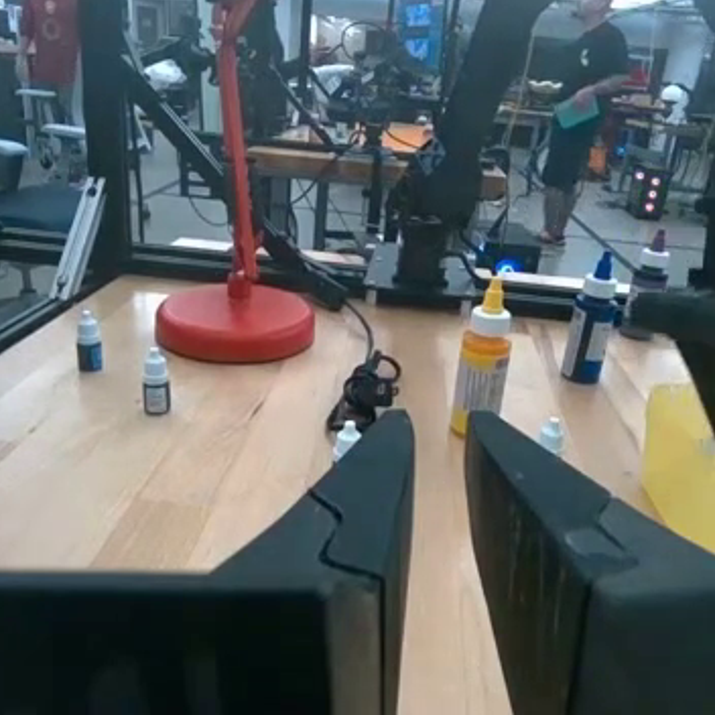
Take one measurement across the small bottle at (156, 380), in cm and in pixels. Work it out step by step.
True span ≈ 5.1 cm
Edge pixels: (156, 348), (156, 415)
Span in the image = 415 - 348 = 67 px
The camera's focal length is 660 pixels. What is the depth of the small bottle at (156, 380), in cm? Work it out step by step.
Distance from the camera = focal length · true span / span in the image = 660 · 5.1 / 67 = 50.2 cm
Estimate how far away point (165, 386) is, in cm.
49.5
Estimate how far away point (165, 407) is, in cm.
49.6
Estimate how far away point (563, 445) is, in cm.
49.8
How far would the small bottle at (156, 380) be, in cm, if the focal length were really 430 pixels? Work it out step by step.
Distance from the camera = focal length · true span / span in the image = 430 · 5.1 / 67 = 32.7 cm
